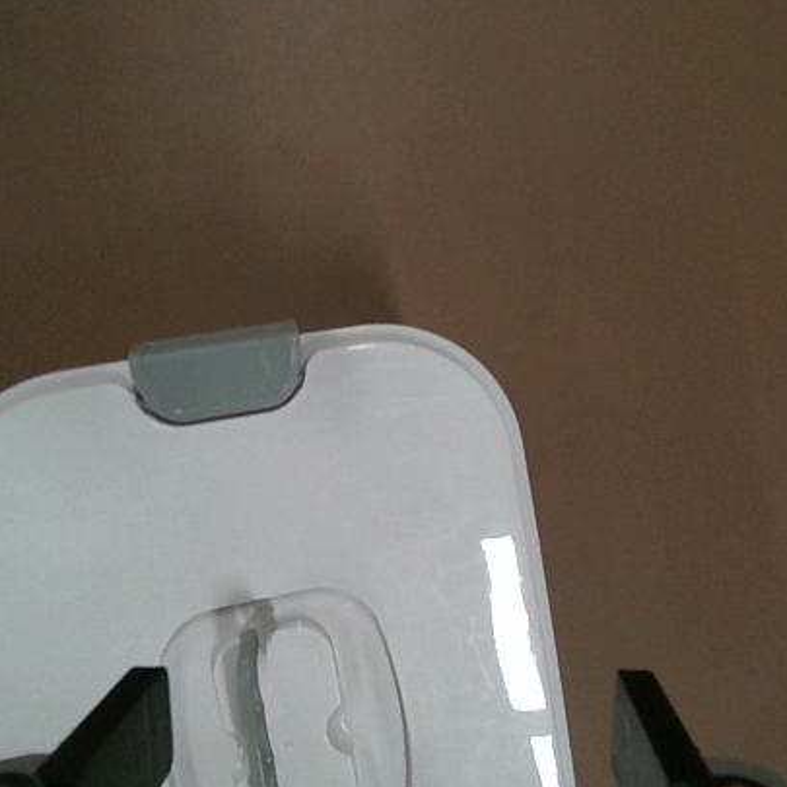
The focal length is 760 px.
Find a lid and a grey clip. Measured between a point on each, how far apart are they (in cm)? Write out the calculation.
Lid: at (323, 562), depth: about 30.9 cm
Grey clip: at (206, 377), depth: about 28.7 cm
Gap across the image: about 8.5 cm
Depth gap = 30.9 - 28.7 = 2.2 cm
Total distance = sqrt(gap across the image^2 + depth gap^2) = sqrt(8.5^2 + 2.2^2) = 8.8 cm
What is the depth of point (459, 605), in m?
0.322
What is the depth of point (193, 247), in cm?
43.4
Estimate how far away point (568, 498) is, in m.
0.489
